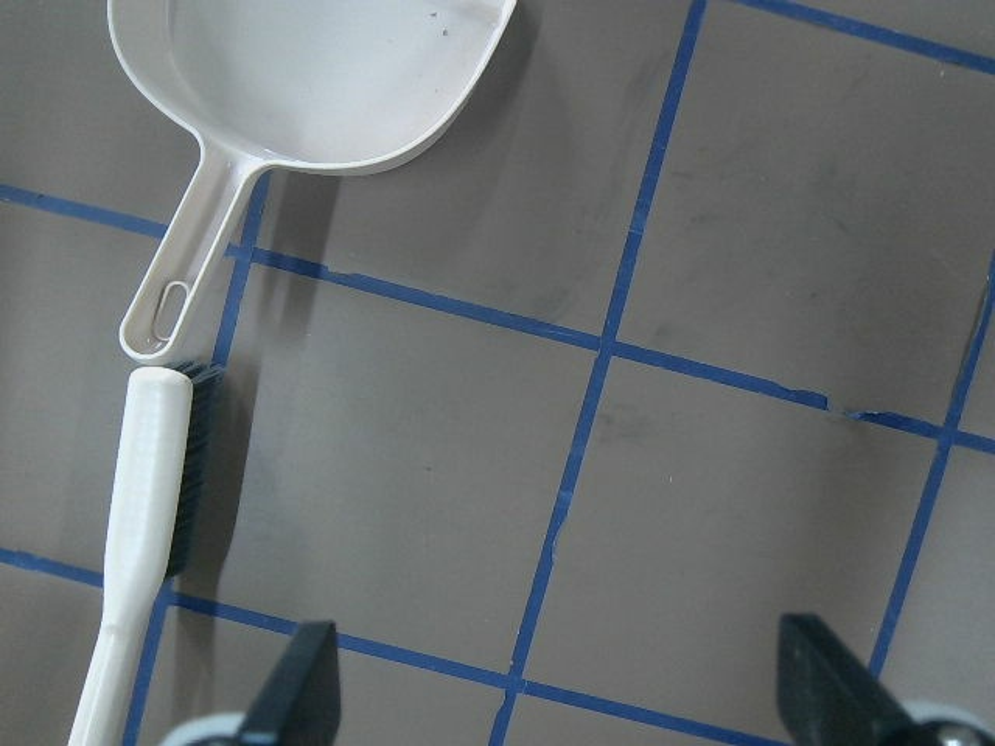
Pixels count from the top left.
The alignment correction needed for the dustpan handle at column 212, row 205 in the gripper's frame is 0.176m left and 0.127m up.
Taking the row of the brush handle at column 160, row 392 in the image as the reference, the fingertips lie below it.
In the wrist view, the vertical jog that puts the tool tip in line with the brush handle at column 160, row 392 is 0.020m up.
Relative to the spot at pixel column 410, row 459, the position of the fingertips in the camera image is lower.
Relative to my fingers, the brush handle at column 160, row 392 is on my left.
